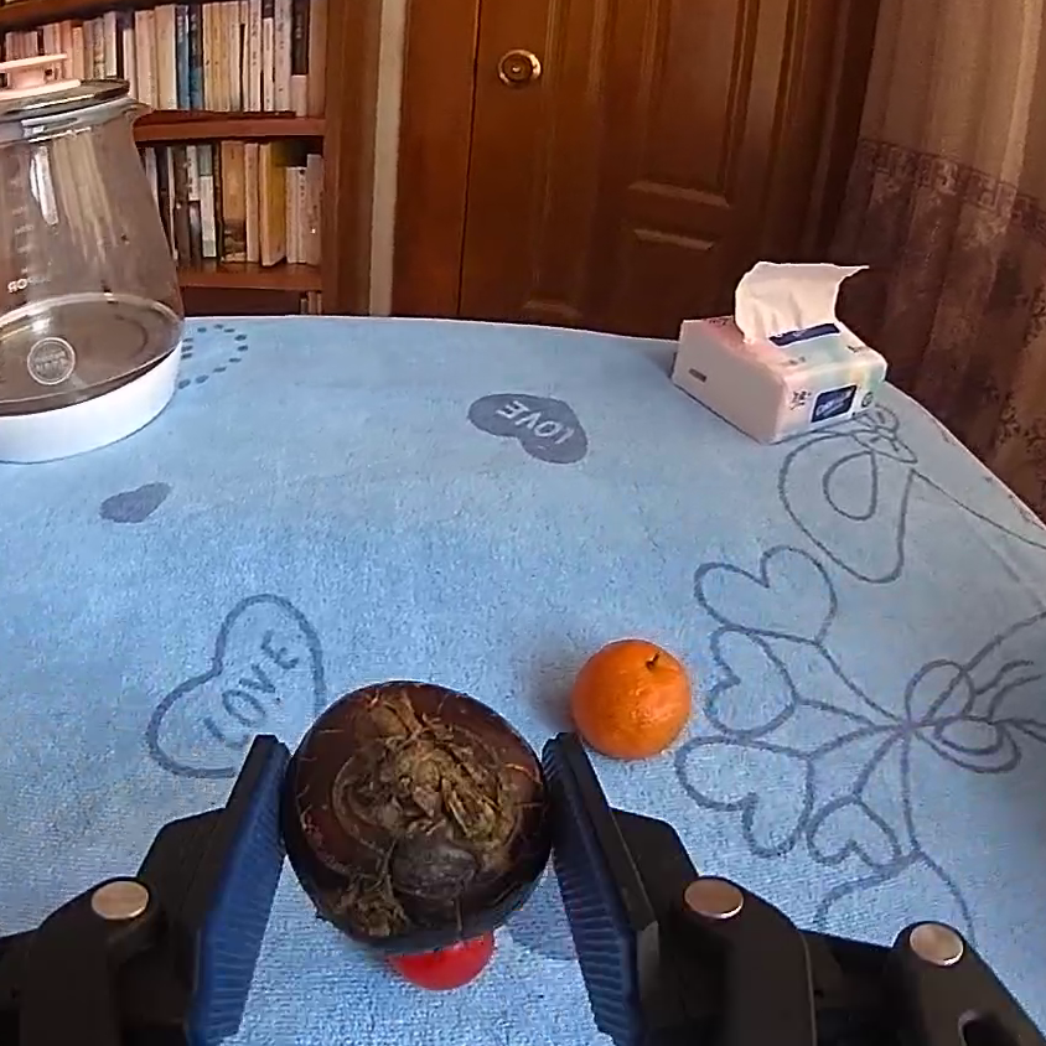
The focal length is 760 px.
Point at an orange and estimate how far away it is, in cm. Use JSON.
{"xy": [630, 699], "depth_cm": 22.8}
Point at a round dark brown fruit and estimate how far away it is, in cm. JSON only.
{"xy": [419, 808], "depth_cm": 10.0}
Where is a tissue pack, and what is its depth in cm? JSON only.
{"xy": [781, 381], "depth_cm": 40.0}
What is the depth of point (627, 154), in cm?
117.8
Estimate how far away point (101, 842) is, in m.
0.20
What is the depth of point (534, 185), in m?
1.24
